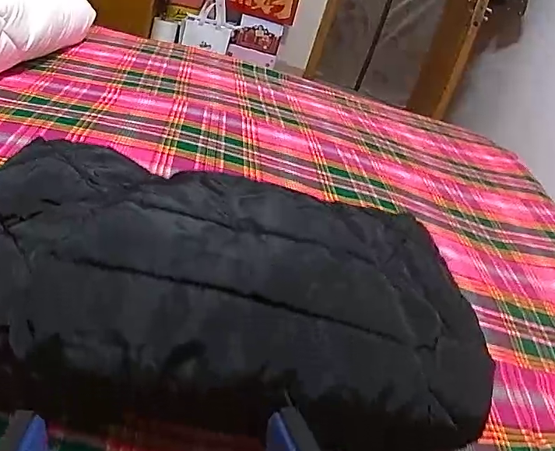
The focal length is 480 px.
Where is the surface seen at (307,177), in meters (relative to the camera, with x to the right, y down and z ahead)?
(0.052, -0.080, 0.807)

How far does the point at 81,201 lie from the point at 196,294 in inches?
5.10

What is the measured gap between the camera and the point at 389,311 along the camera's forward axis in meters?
0.389

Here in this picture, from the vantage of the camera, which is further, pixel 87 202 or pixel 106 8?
pixel 106 8

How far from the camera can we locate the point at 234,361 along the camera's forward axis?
0.305 meters

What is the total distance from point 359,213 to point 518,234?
1.999 feet

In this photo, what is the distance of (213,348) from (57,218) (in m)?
0.155

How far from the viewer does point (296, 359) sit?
324mm

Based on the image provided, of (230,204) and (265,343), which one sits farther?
(230,204)

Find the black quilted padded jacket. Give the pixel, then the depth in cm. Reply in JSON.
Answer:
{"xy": [200, 296], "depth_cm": 31.7}

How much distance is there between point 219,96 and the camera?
1007 mm

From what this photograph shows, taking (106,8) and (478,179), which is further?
(106,8)

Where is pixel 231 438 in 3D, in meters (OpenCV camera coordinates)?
(-0.032, 0.168, 0.355)

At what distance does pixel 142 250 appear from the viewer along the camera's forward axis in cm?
32.7

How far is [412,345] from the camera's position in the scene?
383 mm

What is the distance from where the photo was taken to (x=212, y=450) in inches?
13.34

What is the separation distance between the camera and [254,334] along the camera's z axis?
31.9cm

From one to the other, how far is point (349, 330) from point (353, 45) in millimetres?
3057
